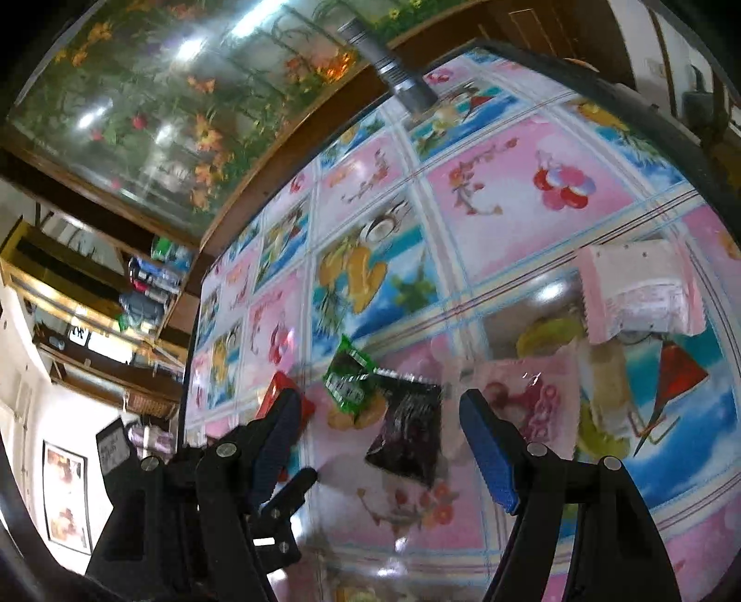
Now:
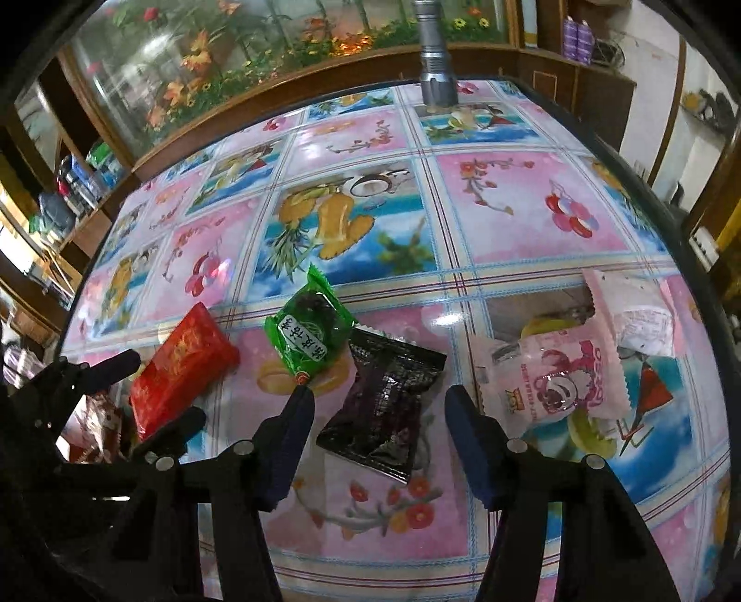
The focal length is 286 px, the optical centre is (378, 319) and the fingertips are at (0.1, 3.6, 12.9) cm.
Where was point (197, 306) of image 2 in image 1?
[277, 375]
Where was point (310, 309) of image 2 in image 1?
[345, 364]
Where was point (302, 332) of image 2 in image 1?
[343, 384]
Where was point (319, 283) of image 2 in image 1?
[347, 342]
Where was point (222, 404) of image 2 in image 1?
[309, 445]
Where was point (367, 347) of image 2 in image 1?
[388, 387]
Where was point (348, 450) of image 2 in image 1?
[390, 466]
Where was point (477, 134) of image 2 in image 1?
[460, 129]
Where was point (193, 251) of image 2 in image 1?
[267, 325]
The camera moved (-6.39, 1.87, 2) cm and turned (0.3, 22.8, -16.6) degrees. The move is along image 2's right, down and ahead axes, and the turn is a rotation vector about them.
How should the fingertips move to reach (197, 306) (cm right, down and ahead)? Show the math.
In image 1: (277, 375)
Lens distortion: too large to triangulate
Depth ≈ 16.6 cm
Right of the camera ≈ -12.2 cm
Down from the camera ≈ -0.8 cm
Offset = (right, down, depth) - fingertips = (-12.2, -0.8, 16.6) - (0.1, 3.6, 12.9) = (-12.3, -4.4, 3.7) cm
Between the fingers? no
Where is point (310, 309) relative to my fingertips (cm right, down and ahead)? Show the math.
In image 1: (345, 364)
Lens distortion: small
Corrected for the turn = (345, 364) rotated by (-0.3, -22.8, 16.6) degrees = (204, 341)
Disparity in x = 204 - 310 = -106 px
Pixels from centre = 204 - 378 = -174 px
Depth = (focal length × move right - pixels from centre × move ahead) / disparity = (286 × (-6.39) - (-174) × 2) / (-106) = (-1827.54 - (-348)) / (-106) = -1479.54 / (-106) = 14.0 cm
Right of the camera = (x - centre x) × depth / focal length = (310 - 378) × 14.0 / 286 = -3.3 cm
Down from the camera = (y - centre y) × depth / focal length = (309 - 319) × 14.0 / 286 = -0.5 cm
Offset = (right, down, depth) - fingertips = (-3.3, -0.5, 14.0) - (0.1, 3.6, 12.9) = (-3.4, -4.1, 1.1) cm
Between the fingers? no
